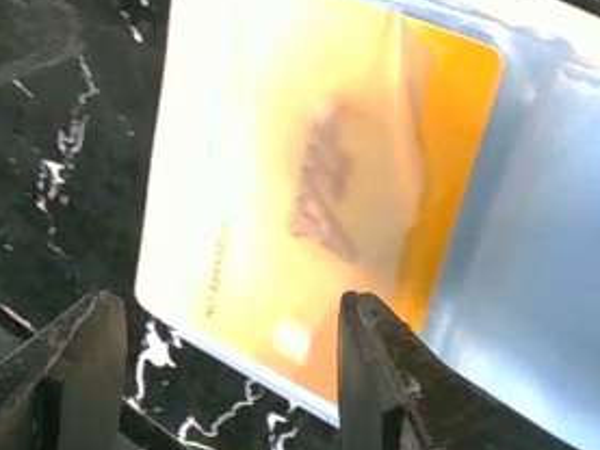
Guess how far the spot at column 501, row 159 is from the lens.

167 mm

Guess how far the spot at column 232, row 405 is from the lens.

237 mm

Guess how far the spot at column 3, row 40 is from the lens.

189 mm

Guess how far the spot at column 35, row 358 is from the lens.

111 mm

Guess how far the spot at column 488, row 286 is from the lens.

177 mm

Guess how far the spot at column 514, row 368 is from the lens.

179 mm

